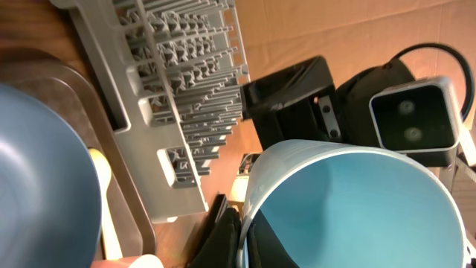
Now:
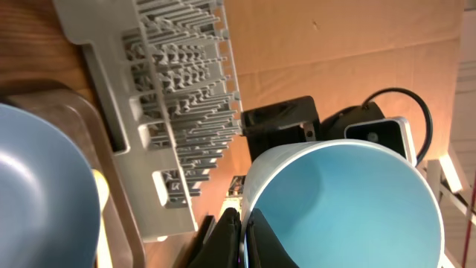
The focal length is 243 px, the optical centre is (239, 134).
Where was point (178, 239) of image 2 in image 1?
[188, 219]
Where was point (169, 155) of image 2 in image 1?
[174, 131]
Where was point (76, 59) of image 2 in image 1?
[64, 26]
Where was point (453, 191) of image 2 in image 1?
[469, 164]
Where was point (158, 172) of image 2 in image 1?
[163, 150]
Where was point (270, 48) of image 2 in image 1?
[279, 16]
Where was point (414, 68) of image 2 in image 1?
[441, 30]
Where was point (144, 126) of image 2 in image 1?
[145, 100]
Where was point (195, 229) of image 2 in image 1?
[206, 209]
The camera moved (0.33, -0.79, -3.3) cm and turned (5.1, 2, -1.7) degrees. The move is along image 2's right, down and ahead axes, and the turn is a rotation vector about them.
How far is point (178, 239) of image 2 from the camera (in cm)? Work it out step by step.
Same point in image 1: (188, 219)
Lens distortion: small
Without the rotation = (188, 219) rotated by (-5.1, -2, 1.7) degrees = (174, 243)
Disparity in x = 174 - 178 = -4 px, too small to triangulate
Estimated depth ~ 50.5 cm
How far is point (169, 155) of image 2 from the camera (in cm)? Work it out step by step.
Same point in image 1: (174, 131)
Lens distortion: small
Without the rotation = (174, 131) rotated by (-5.1, -2, 1.7) degrees = (164, 151)
Disparity in x = 164 - 169 = -5 px, too small to triangulate
Estimated depth ~ 33.4 cm
